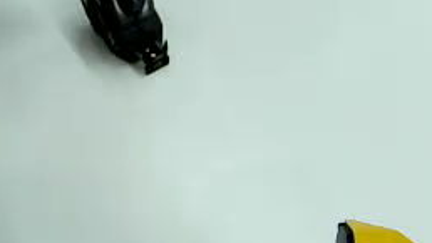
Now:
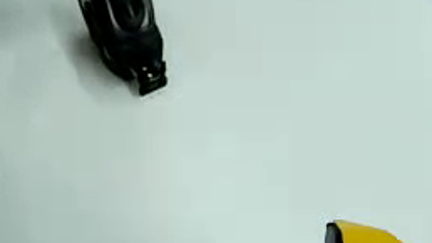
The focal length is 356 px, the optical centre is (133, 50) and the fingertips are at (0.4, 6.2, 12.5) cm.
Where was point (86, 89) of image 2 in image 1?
[91, 74]
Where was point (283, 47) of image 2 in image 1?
[273, 24]
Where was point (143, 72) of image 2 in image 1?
[146, 53]
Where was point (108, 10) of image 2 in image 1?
out of view
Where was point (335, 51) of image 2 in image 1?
[321, 23]
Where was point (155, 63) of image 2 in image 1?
[157, 44]
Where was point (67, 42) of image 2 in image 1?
[71, 33]
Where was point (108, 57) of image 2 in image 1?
[112, 43]
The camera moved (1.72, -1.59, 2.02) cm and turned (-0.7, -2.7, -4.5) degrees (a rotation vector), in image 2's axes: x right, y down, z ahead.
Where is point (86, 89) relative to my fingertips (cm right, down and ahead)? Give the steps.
Match in image 1: (91, 74)
Lens distortion: small
Without the rotation = (91, 74) rotated by (0.7, 2.7, 4.5) degrees = (106, 67)
Parallax in y = 67 - 89 = -22 px
Pixels from centre = 67 - 50 = 17 px
Depth = (focal length × move down - pixels from centre × move ahead) / parallax = (356 × (-1.59) - 17 × 2.02) / (-22) = (-566.04 - 34.34) / (-22) = -600.38 / (-22) = 27.3 cm
Right of the camera = (x - centre x) × depth / focal length = (86 - 133) × 27.3 / 356 = -3.6 cm
Down from the camera = (y - centre y) × depth / focal length = (89 - 50) × 27.3 / 356 = 3.0 cm
Offset = (right, down, depth) - fingertips = (-3.6, 3.0, 27.3) - (0.4, 6.2, 12.5) = (-4.0, -3.2, 14.8) cm
Between the fingers? no
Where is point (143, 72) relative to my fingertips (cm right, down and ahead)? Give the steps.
Match in image 1: (146, 53)
Lens distortion: small
Without the rotation = (146, 53) rotated by (0.7, 2.7, 4.5) degrees = (163, 50)
Parallax in y = 50 - 72 = -22 px
Pixels from centre = 50 - 50 = 0 px
Depth = (focal length × move down - pixels from centre × move ahead) / parallax = (356 × (-1.59) - 0 × 2.02) / (-22) = (-566.04 - 0) / (-22) = -566.04 / (-22) = 25.7 cm
Right of the camera = (x - centre x) × depth / focal length = (143 - 133) × 25.7 / 356 = 0.7 cm
Down from the camera = (y - centre y) × depth / focal length = (72 - 50) × 25.7 / 356 = 1.6 cm
Offset = (right, down, depth) - fingertips = (0.7, 1.6, 25.7) - (0.4, 6.2, 12.5) = (0.3, -4.6, 13.2) cm
Between the fingers? no
